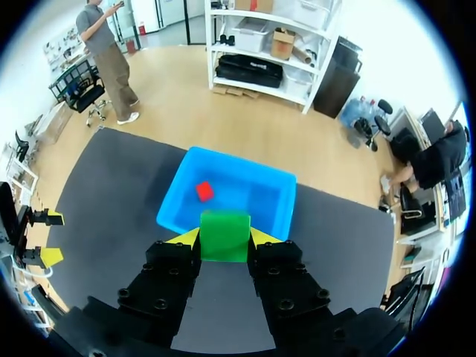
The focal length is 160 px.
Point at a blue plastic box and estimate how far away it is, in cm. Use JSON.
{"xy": [172, 199], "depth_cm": 27.8}
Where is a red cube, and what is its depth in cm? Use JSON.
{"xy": [204, 191], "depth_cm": 31.5}
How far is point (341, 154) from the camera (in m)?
1.31
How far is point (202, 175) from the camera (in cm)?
35.8
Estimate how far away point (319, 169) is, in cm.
122.4
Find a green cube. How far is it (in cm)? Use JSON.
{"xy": [224, 235], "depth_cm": 9.6}
